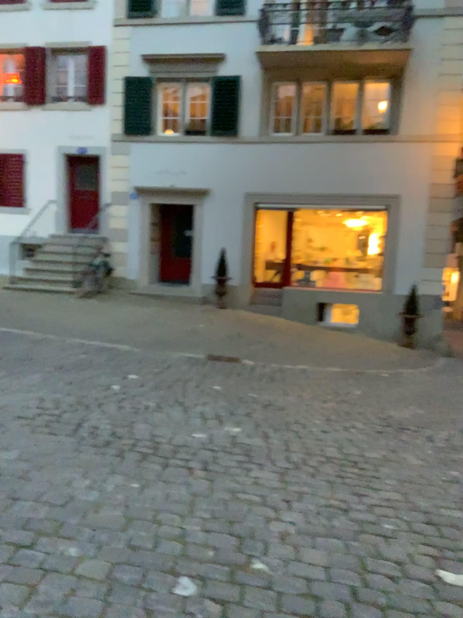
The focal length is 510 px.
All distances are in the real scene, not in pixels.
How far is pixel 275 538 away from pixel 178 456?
1.07m

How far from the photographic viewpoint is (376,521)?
2.81 meters

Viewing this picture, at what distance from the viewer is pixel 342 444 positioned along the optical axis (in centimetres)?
405

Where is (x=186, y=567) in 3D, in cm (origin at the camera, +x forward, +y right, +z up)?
(218, -19, -112)

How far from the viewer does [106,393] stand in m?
4.70

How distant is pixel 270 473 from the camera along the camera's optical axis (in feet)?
10.8

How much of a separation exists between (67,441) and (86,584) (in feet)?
4.99

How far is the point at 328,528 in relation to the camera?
266 centimetres

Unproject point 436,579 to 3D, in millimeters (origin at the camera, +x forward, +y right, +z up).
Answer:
(2330, 933, -1254)

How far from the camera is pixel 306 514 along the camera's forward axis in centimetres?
279

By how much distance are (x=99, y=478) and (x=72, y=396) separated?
66.9 inches

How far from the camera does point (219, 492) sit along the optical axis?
2.92 m

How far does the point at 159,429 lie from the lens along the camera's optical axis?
3.90 m

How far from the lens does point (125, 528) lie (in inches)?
95.0

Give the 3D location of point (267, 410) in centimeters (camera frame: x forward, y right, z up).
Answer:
(478, 35, -101)
